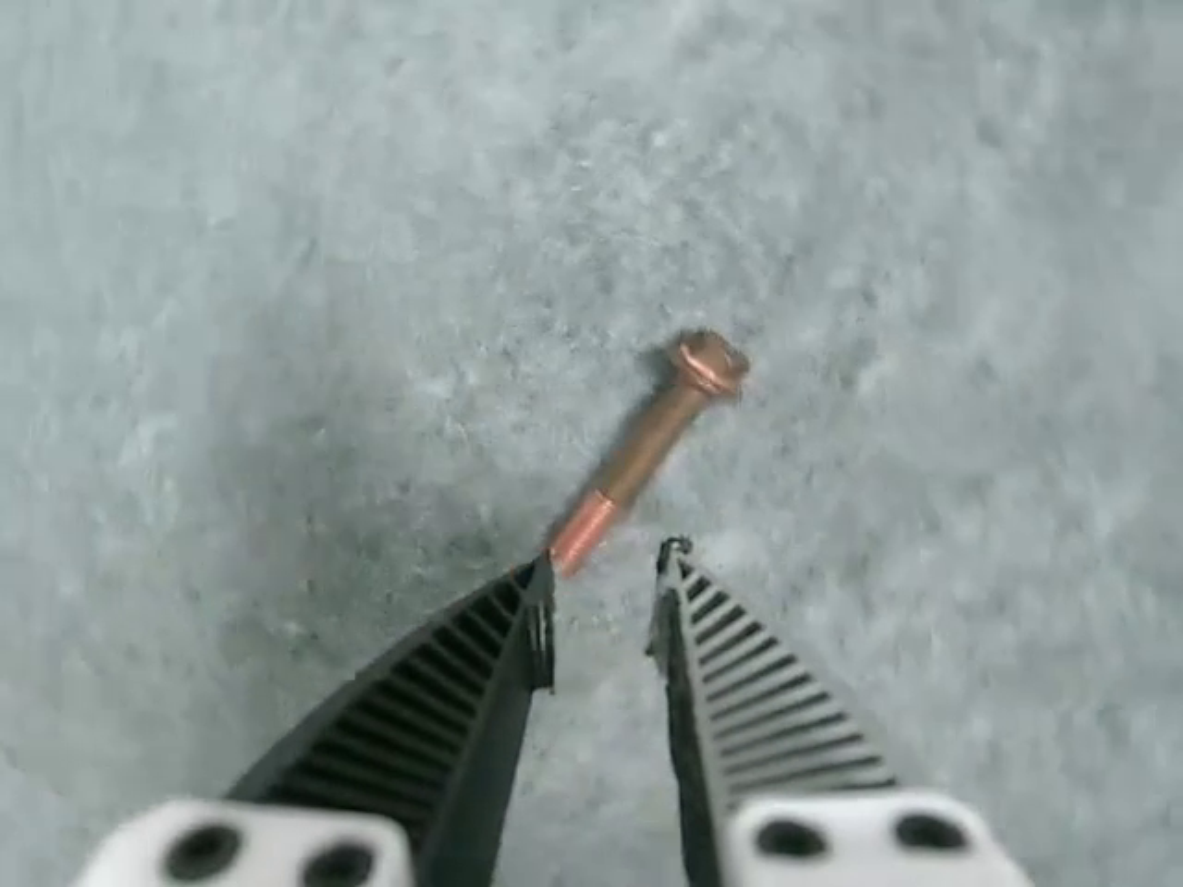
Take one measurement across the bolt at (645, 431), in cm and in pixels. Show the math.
Physical span ≈ 7.0 cm
Opposite edges: (545, 541), (729, 341)
Span in pixels = √((729 - 545)² + (541 - 341)²) = 272 px
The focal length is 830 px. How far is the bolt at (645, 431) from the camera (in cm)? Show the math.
Depth = focal length · physical span / span in pixels = 830 · 7.0 / 272 = 21.4 cm
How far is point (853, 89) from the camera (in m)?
0.183
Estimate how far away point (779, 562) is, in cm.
19.6
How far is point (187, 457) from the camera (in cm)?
26.2
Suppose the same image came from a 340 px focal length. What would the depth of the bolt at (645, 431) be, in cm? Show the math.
Depth = focal length · physical span / span in pixels = 340 · 7.0 / 272 = 8.8 cm
